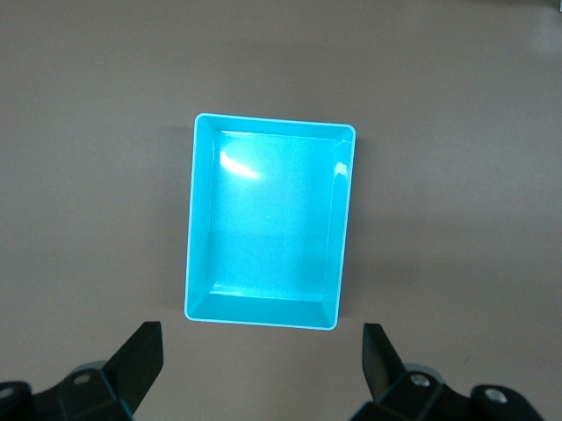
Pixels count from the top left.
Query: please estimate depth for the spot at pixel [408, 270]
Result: I'd estimate 62.8 centimeters.
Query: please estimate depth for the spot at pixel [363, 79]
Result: I'd estimate 60.0 centimeters.
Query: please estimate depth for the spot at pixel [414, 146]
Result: I'd estimate 61.1 centimeters.
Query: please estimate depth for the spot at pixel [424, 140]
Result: I'd estimate 61.1 centimeters.
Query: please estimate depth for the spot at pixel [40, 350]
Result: I'd estimate 63.1 centimeters.
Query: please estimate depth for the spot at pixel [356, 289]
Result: I'd estimate 63.0 centimeters.
